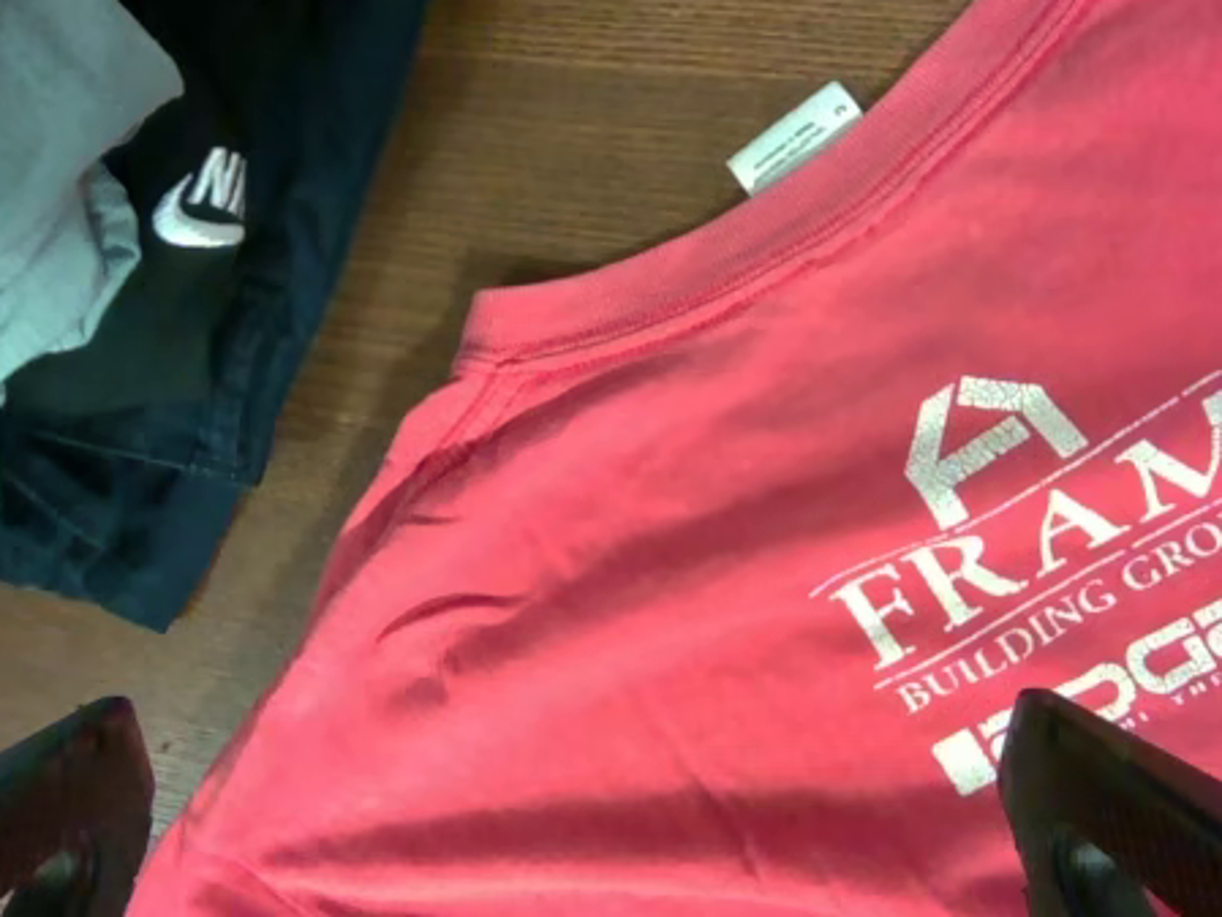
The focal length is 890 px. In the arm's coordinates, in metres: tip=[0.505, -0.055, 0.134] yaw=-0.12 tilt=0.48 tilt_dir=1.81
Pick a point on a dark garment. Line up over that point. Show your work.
Dark garment: pixel (123, 482)
Going straight down, the gripper lands at: (670, 556)
Gap right in the picture ≈ -0.144 m
Gap up in the picture ≈ 0.017 m
Picture right, in the arm's axes = (cos(yaw), sin(yaw)) = (cos(-0.12), sin(-0.12)) = (0.993, -0.120)
Picture up, in the arm's axes = (-sin(yaw), cos(yaw)) = (0.120, 0.993)
Move = gap right × picture right + gap up × picture up = -0.144 × (0.993, -0.120) + 0.017 × (0.120, 0.993) = (-0.141, 0.034) m
Target = tip + move = (0.505, -0.055) + (-0.141, 0.034) = (0.364, -0.021) m
Length of the move = √((-0.141)² + 0.034²) = 0.145 m
Lined up already (within 0.02 m)? 0.145 ≥ 0.02, so no
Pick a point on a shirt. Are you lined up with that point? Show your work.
Shirt: pixel (975, 436)
Going straight down, the gripper lands at: (670, 556)
Gap right in the picture ≈ 0.074 m
Gap up in the picture ≈ 0.031 m
Picture right, in the arm's axes = (cos(yaw), sin(yaw)) = (cos(-0.12), sin(-0.12)) = (0.993, -0.120)
Picture up, in the arm's axes = (-sin(yaw), cos(yaw)) = (0.120, 0.993)
Move = gap right × picture right + gap up × picture up = 0.074 × (0.993, -0.120) + 0.031 × (0.120, 0.993) = (0.077, 0.022) m
Target = tip + move = (0.505, -0.055) + (0.077, 0.022) = (0.582, -0.033) m
Length of the move = √(0.077² + 0.022²) = 0.080 m
Lined up (within 0.02 m)? 0.080 ≥ 0.02, so no
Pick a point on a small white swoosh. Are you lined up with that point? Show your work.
Small white swoosh: pixel (183, 232)
Going straight down, the gripper lands at: (670, 556)
Gap right in the picture ≈ -0.110 m
Gap up in the picture ≈ 0.077 m
Picture right, in the arm's axes = (cos(yaw), sin(yaw)) = (cos(-0.12), sin(-0.12)) = (0.993, -0.120)
Picture up, in the arm's axes = (-sin(yaw), cos(yaw)) = (0.120, 0.993)
Move = gap right × picture right + gap up × picture up = -0.110 × (0.993, -0.120) + 0.077 × (0.120, 0.993) = (-0.100, 0.090) m
Target = tip + move = (0.505, -0.055) + (-0.100, 0.090) = (0.405, 0.035) m
Length of the move = √((-0.100)² + 0.090²) = 0.135 m
Lined up (within 0.02 m)? 0.135 ≥ 0.02, so no
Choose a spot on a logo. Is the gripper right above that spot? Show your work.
Logo: pixel (219, 186)
Going straight down, the gripper lands at: (670, 556)
Gap right in the picture ≈ -0.103 m
Gap up in the picture ≈ 0.089 m
Picture right, in the arm's axes = (cos(yaw), sin(yaw)) = (cos(-0.12), sin(-0.12)) = (0.993, -0.120)
Picture up, in the arm's axes = (-sin(yaw), cos(yaw)) = (0.120, 0.993)
Move = gap right × picture right + gap up × picture up = -0.103 × (0.993, -0.120) + 0.089 × (0.120, 0.993) = (-0.092, 0.101) m
Target = tip + move = (0.505, -0.055) + (-0.092, 0.101) = (0.413, 0.046) m
Length of the move = √((-0.092)² + 0.101²) = 0.137 m
Lined up (within 0.02 m)? 0.137 ≥ 0.02, so no
